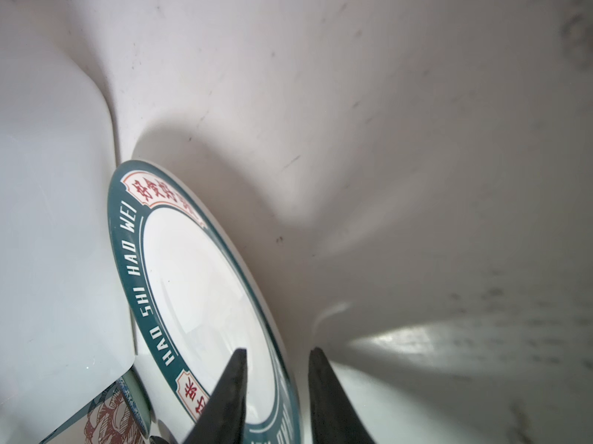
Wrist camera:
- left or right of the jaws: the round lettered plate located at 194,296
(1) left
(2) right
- 1
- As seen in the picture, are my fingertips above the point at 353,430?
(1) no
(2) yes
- 2
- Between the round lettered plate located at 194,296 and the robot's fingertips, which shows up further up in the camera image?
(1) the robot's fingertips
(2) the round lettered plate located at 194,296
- 2
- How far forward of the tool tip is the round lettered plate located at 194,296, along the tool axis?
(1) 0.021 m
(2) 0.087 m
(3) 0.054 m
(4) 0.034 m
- 3
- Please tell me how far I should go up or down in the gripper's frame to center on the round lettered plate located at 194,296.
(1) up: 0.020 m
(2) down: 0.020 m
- 2
